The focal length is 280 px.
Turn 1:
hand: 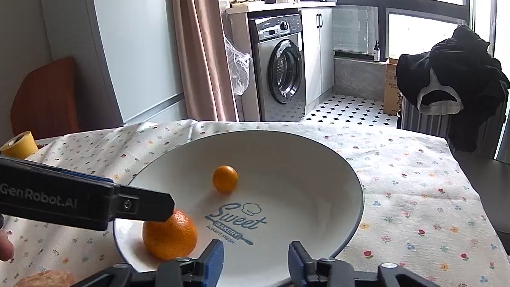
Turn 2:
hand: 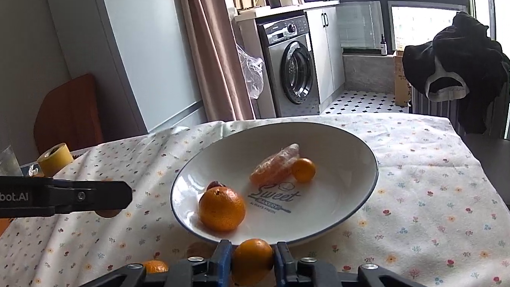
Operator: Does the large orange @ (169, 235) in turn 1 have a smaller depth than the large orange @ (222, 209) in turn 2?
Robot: Yep.
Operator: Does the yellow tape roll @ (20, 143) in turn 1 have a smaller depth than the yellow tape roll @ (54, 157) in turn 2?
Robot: Yep.
